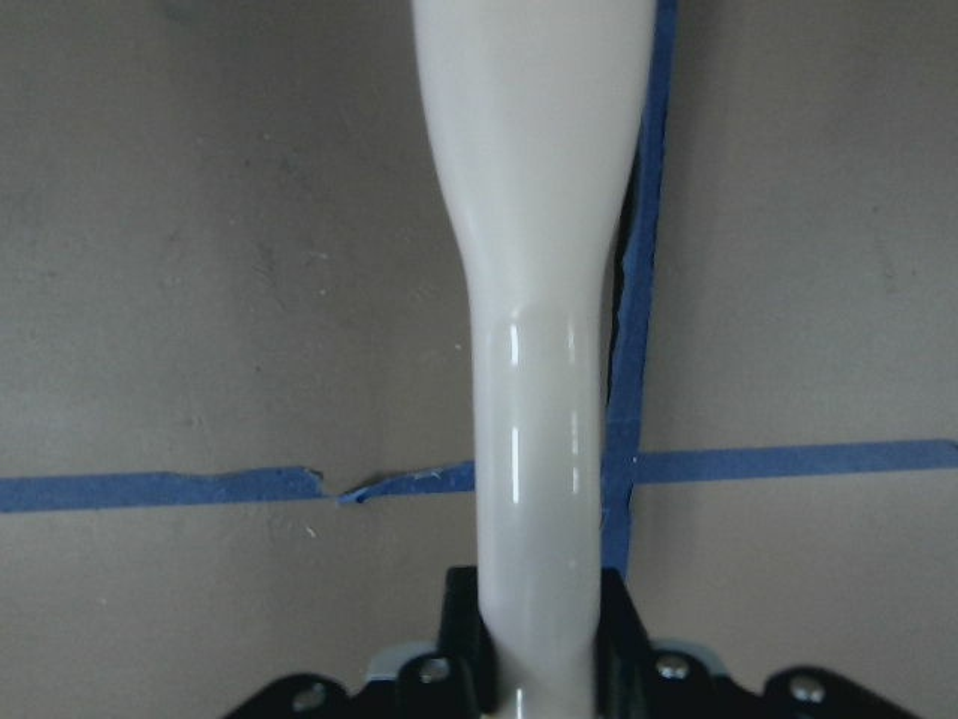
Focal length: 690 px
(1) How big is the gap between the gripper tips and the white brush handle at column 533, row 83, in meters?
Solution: 0.115
